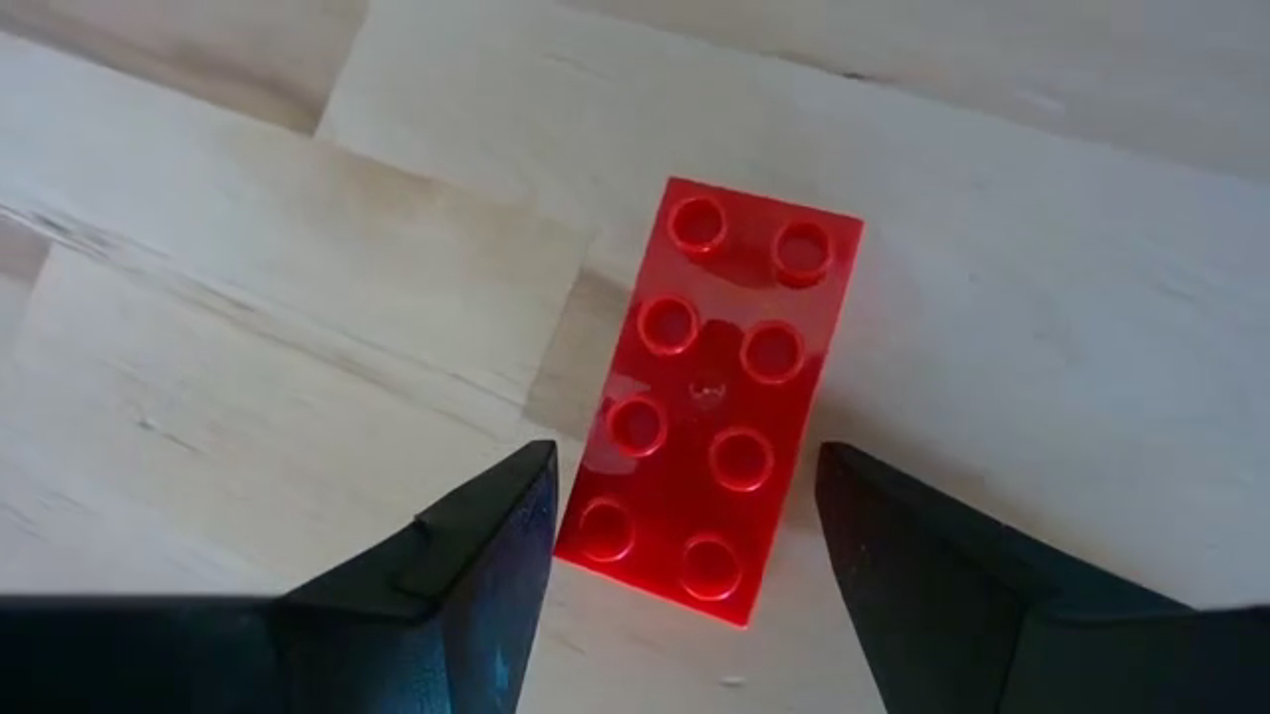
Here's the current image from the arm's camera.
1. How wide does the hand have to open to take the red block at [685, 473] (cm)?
I'd estimate 3.0 cm.
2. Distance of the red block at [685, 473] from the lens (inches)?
Roughly 3.7 in.
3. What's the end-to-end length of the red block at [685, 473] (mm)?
I'd guess 60 mm.
